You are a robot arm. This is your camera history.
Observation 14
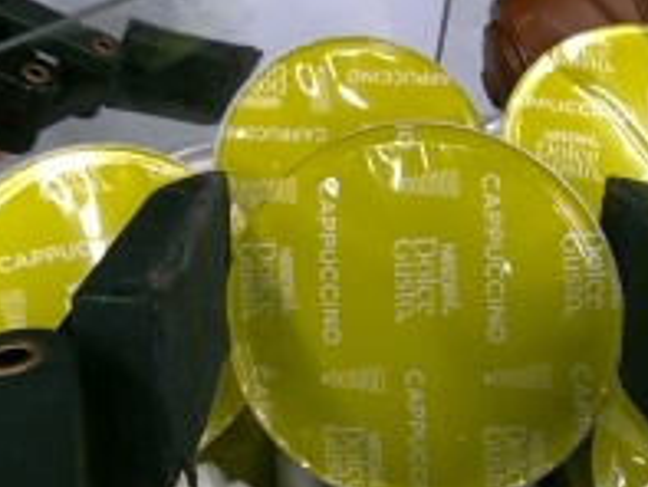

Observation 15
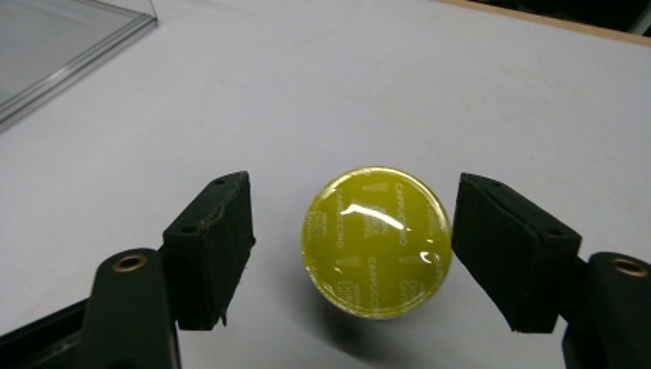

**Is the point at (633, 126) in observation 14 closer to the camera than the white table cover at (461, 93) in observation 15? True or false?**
True.

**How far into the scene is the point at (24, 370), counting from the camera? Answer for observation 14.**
65 mm.

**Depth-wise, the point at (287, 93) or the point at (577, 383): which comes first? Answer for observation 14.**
The point at (577, 383).

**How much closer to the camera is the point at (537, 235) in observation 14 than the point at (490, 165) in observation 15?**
110 mm.

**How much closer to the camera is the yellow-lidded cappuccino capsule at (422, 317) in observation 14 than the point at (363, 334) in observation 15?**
56 mm.

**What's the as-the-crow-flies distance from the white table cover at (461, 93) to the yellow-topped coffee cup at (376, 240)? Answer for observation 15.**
154 mm.

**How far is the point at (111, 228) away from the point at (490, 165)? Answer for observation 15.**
202 mm.

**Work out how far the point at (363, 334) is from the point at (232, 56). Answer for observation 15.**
206 mm.

